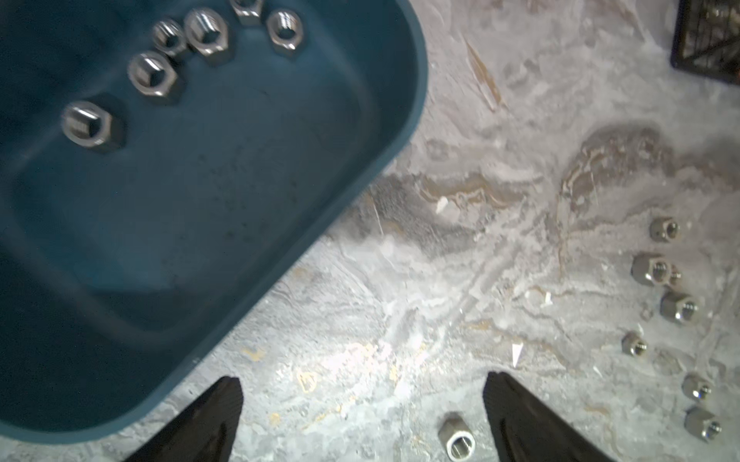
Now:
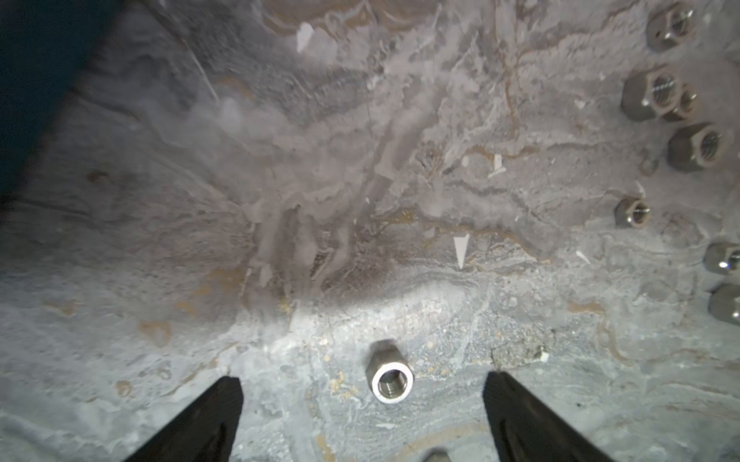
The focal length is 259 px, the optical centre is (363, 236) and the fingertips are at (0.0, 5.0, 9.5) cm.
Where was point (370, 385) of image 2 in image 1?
[444, 445]
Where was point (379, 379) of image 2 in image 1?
[452, 442]
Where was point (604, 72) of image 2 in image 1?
[621, 249]
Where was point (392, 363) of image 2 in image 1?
[463, 431]
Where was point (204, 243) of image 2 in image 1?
[352, 323]
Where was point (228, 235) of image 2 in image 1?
[368, 321]
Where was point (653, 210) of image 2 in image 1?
[648, 346]
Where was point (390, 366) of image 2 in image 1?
[462, 433]
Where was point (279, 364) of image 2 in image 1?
[381, 418]
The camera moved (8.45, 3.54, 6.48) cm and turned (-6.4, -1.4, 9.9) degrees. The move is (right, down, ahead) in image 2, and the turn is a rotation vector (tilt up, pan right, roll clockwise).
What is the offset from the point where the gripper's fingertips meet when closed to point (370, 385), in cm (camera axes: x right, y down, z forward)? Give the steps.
Same point in image 1: (444, 445)
Lens distortion: small
With the camera's turn undone = (444, 445) rotated by (6.4, 1.4, -9.9) degrees = (475, 387)
Disparity in x = 475 - 370 = 105 px
Pixels from centre = 475 - 363 = 112 px
Depth = (focal length * move right - pixels from centre * move ahead) / disparity = (259 * 8.45 - 112 * 6.48) / 105 = (2188.55 - 725.76) / 105 = 1462.79 / 105 = 13.9 cm
Right of the camera ≈ 0.4 cm
Down from the camera ≈ 7.5 cm
Offset = (right, down, depth) - fingertips = (0.4, 7.5, 13.9) - (0.0, 5.0, 9.5) = (0.4, 2.5, 4.4) cm
Between the fingers? no
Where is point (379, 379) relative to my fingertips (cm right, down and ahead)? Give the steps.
Same point in image 1: (452, 442)
Lens distortion: small
With the camera's turn undone = (452, 442) rotated by (6.4, 1.4, -9.9) degrees = (482, 383)
Disparity in x = 482 - 379 = 103 px
Pixels from centre = 482 - 363 = 119 px
Depth = (focal length * move right - pixels from centre * move ahead) / disparity = (259 * 8.45 - 119 * 6.48) / 103 = (2188.55 - 771.12) / 103 = 1417.43 / 103 = 13.8 cm
Right of the camera ≈ 0.9 cm
Down from the camera ≈ 7.1 cm
Offset = (right, down, depth) - fingertips = (0.9, 7.1, 13.8) - (0.0, 5.0, 9.5) = (0.9, 2.1, 4.3) cm
Between the fingers? no
